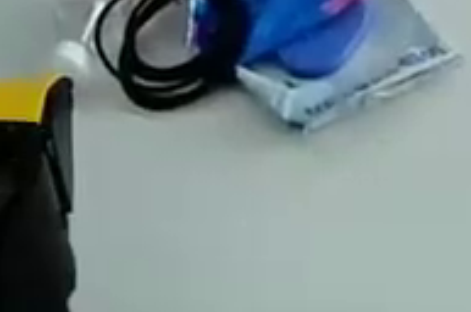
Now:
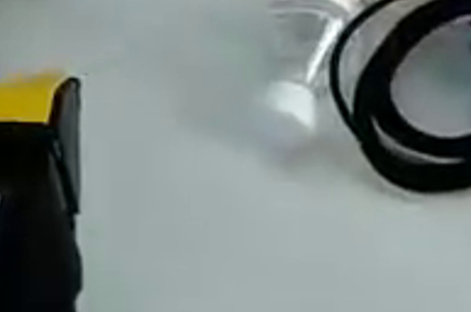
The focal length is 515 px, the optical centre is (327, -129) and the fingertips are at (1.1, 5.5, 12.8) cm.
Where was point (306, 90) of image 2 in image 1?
[81, 46]
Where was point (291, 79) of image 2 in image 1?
[71, 39]
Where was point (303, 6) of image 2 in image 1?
out of view
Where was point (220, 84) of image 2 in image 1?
[21, 59]
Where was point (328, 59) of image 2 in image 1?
[94, 27]
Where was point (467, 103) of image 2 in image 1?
[185, 51]
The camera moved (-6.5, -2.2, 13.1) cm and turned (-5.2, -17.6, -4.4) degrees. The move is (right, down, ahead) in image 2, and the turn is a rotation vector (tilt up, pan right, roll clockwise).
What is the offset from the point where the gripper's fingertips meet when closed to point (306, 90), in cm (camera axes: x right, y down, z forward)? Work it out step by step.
Same point in image 1: (81, 46)
Lens distortion: too large to triangulate
Depth ~ 22.6 cm
Right of the camera ~ -1.0 cm
Down from the camera ~ 10.3 cm
Offset = (right, down, depth) - fingertips = (-1.0, 10.3, 22.6) - (1.1, 5.5, 12.8) = (-2.1, 4.8, 9.8) cm
Between the fingers? no
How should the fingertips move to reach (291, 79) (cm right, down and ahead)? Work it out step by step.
Same point in image 1: (71, 39)
Lens distortion: too large to triangulate
Depth ~ 23.3 cm
Right of the camera ~ -1.7 cm
Down from the camera ~ 10.0 cm
Offset = (right, down, depth) - fingertips = (-1.7, 10.0, 23.3) - (1.1, 5.5, 12.8) = (-2.8, 4.5, 10.5) cm
Between the fingers? no
